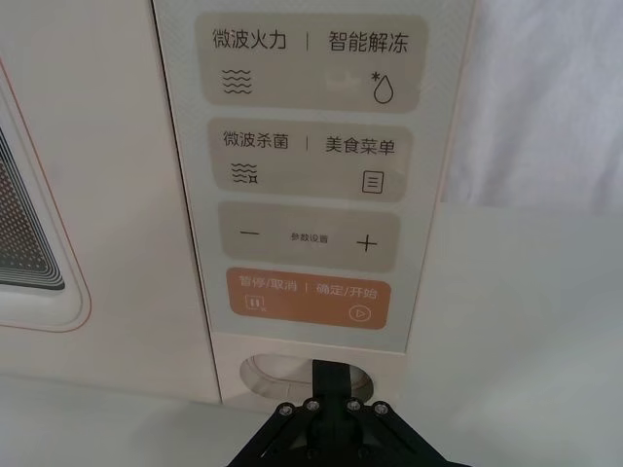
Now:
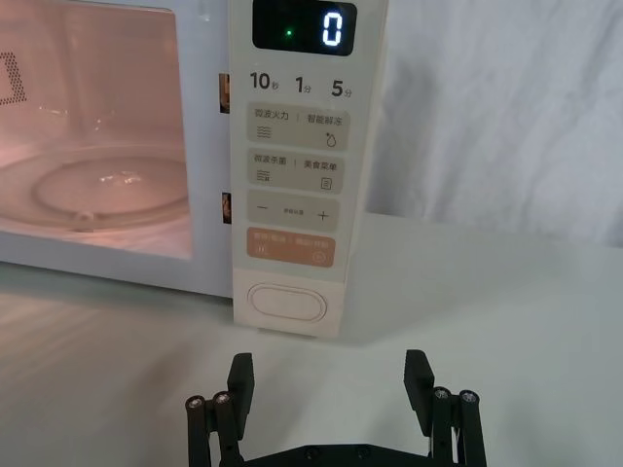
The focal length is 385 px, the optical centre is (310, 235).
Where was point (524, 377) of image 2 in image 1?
out of view
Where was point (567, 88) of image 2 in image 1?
out of view
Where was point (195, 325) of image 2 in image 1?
[167, 404]
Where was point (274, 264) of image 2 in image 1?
[281, 325]
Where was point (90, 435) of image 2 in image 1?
out of view
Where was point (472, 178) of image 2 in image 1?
[536, 146]
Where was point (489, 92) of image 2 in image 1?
[563, 27]
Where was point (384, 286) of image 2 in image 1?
[444, 313]
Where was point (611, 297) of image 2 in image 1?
out of view
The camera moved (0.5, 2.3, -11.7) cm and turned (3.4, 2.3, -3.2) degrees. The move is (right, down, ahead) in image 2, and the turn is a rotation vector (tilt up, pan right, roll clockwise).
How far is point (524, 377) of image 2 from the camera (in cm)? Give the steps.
Match in image 1: out of view, so can't triangulate
Depth ~ 29.2 cm
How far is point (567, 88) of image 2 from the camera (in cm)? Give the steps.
Match in image 1: out of view, so can't triangulate
Depth ~ 50.0 cm
